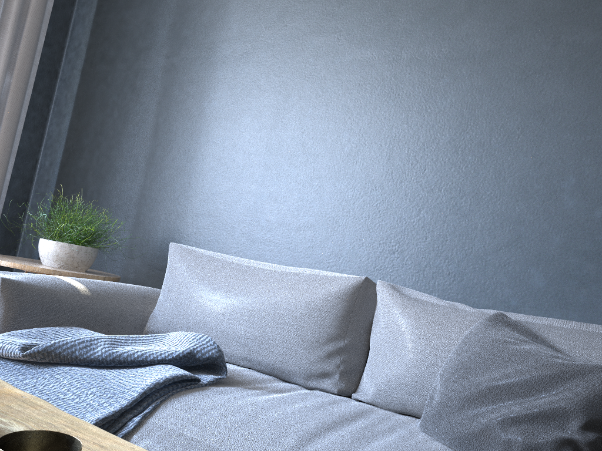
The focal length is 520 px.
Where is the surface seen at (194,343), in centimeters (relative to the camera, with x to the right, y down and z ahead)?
(-30, 31, 146)

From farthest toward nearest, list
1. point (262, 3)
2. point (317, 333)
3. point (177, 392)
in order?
point (262, 3)
point (317, 333)
point (177, 392)

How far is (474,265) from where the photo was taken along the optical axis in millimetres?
1802

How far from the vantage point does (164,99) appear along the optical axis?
2.65 m

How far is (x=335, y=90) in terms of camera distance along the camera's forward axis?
2.18 meters

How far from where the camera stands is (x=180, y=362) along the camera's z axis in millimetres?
1429

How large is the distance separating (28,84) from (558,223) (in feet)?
8.64

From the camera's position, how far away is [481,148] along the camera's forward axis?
6.10ft

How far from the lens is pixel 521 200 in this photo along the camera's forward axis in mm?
1767

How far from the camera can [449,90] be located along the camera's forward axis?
6.40ft

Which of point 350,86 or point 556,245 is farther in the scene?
point 350,86

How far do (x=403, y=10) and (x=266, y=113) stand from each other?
712mm

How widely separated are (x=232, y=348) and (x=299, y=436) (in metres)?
0.64

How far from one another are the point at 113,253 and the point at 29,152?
909 mm

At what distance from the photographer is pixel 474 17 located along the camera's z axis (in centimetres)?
195

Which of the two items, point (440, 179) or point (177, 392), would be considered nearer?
point (177, 392)

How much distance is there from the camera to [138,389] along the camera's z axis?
126 centimetres

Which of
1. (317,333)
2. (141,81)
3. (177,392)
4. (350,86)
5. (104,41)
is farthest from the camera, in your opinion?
(104,41)

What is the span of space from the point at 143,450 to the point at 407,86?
70.7 inches

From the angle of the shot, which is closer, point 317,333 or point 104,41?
point 317,333

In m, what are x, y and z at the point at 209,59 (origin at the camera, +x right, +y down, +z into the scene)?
(-0.45, -0.86, 2.55)

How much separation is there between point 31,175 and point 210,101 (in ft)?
4.21

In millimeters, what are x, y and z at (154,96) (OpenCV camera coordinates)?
(-758, -713, 2693)
